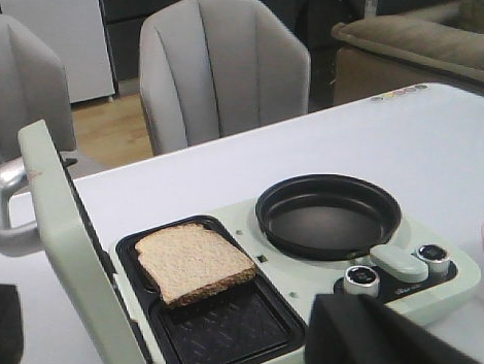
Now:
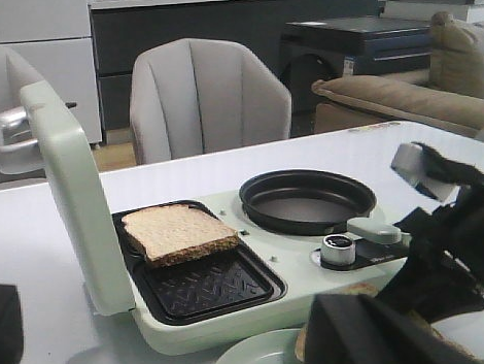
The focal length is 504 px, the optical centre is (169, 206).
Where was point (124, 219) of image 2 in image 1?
[137, 245]
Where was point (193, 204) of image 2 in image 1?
[207, 221]
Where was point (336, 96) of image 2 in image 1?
[358, 41]
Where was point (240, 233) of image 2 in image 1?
[257, 259]
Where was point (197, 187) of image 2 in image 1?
[212, 182]
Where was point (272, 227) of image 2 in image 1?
[291, 251]
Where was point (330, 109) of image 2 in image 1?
[352, 56]
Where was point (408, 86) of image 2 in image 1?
[436, 27]
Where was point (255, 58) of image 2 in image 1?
[270, 13]
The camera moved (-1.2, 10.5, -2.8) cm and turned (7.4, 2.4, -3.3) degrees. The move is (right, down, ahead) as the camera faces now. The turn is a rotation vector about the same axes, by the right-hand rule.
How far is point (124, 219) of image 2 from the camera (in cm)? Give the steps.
In image 1: (137, 245)
Lens distortion: small
Without the rotation = (137, 245) rotated by (-7.4, -2.4, 3.3) degrees = (111, 309)
Shift in y = 309 - 219 = 90 px
Pixels from centre = 309 - 206 = 103 px
Depth = (focal length · move down - pixels from centre · move ahead) / shift = (504 · 10.5 - 103 · (-2.8)) / 90 = (5292 - (-288.4)) / 90 = 5580.4 / 90 = 62.0 cm
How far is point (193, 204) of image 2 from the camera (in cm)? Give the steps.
In image 1: (207, 221)
Lens distortion: small
Without the rotation = (207, 221) rotated by (-7.4, -2.4, 3.3) degrees = (183, 288)
Shift in y = 288 - 204 = 84 px
Pixels from centre = 288 - 206 = 82 px
Depth = (focal length · move down - pixels from centre · move ahead) / shift = (504 · 10.5 - 82 · (-2.8)) / 84 = (5292 - (-229.6)) / 84 = 5521.6 / 84 = 65.7 cm
